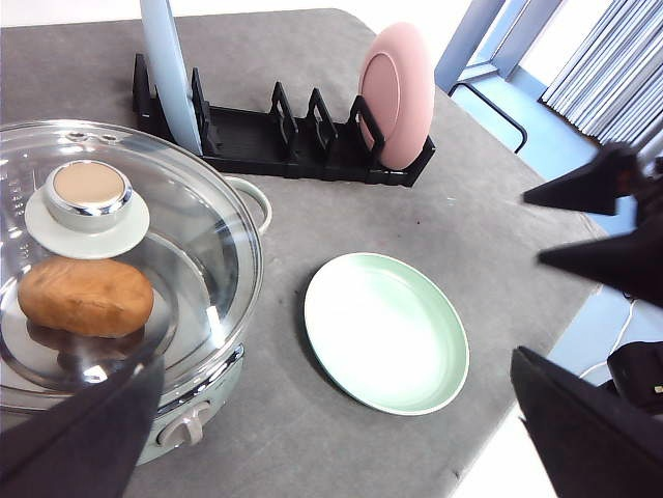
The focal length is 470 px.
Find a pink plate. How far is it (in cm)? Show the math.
Position in the image: (395, 93)
Endpoints: (396, 23), (396, 170)
Span in pixels = 170 - 23 = 147 px
Real span ≈ 19.7 cm
Depth = focal length * real span / span in pixels = 470 * 19.7 / 147 = 63.0 cm
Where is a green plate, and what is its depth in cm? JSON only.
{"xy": [384, 333], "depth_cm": 55.6}
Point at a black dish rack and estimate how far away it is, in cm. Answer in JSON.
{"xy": [280, 139], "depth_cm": 68.8}
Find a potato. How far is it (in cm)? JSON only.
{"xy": [85, 295], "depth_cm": 34.4}
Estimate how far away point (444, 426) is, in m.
0.508
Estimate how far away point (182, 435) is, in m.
0.320
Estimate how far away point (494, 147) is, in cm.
96.6
